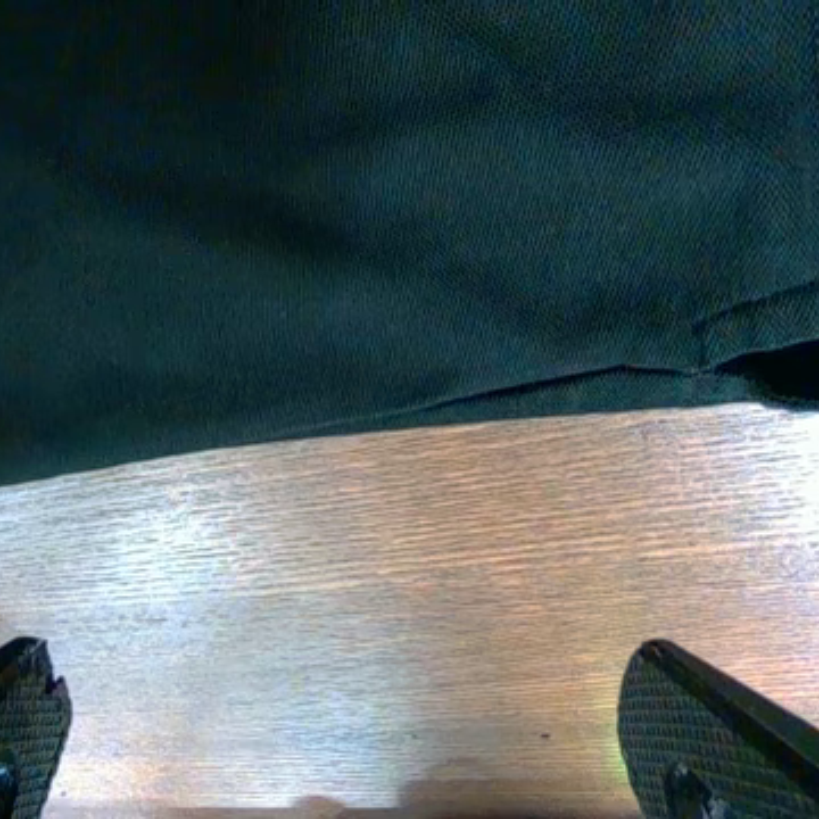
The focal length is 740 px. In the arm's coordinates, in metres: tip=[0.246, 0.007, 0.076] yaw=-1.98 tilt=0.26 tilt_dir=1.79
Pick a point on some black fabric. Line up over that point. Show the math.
Black fabric: at (39, 240)
Going straight down, the gripper lands at: (420, 366)
Offset right in the picture: about -0.091 m
Offset up in the picture: about 0.021 m
Picture right, in the arm's axes = (cos(yaw), sin(yaw)) = (cos(-1.98), sin(-1.98)) = (-0.398, -0.917)
Picture up, in the arm's axes = (-sin(yaw), cos(yaw)) = (0.917, -0.398)
Move = offset right * picture right + offset up * picture up = -0.091 * (-0.398, -0.917) + 0.021 * (0.917, -0.398) = (0.055, 0.075) m
New position = tip + move = (0.246, 0.007) + (0.055, 0.075) = (0.301, 0.082) m
Length of the move = sqrt(0.055^2 + 0.075^2) = 0.093 m
Lined up already (within 0.02 m)? 0.093 >= 0.02, so no
